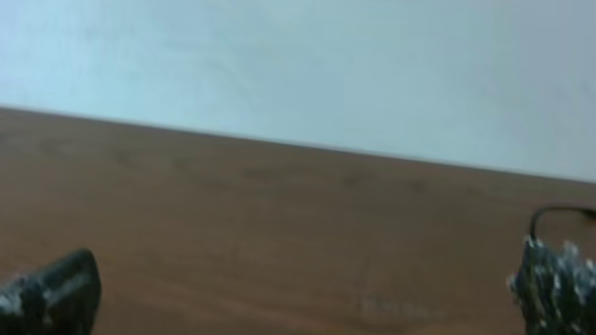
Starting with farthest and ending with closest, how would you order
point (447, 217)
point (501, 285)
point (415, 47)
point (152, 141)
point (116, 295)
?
1. point (152, 141)
2. point (415, 47)
3. point (447, 217)
4. point (501, 285)
5. point (116, 295)

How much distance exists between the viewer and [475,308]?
1.303 feet

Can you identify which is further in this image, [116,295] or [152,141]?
[152,141]

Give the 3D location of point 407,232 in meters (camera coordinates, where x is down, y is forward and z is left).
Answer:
(0.074, 0.488, -0.126)

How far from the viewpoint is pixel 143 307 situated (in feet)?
1.22

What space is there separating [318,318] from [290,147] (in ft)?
1.06

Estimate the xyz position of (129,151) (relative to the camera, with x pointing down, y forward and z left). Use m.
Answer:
(-0.024, 0.607, 0.245)

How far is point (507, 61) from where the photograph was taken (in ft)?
1.84

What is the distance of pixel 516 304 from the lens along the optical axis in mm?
404

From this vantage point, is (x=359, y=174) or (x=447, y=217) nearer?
(x=447, y=217)

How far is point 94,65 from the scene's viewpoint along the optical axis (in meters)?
0.65

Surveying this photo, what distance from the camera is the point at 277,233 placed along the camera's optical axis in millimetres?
471

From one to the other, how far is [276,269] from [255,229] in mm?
66

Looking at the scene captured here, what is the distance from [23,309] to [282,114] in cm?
57.5

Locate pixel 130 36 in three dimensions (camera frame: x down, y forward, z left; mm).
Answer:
(-197, 617, 252)

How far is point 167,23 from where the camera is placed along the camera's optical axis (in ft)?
1.97

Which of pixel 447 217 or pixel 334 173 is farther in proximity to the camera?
pixel 334 173

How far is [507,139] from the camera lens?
2.006 feet

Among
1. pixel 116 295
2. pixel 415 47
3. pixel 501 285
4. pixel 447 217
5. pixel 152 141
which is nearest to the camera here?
pixel 116 295

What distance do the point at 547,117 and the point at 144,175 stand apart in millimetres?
566

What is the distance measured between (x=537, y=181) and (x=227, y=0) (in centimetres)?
52.2

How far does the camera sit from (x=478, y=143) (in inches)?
24.39

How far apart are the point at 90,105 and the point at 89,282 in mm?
670
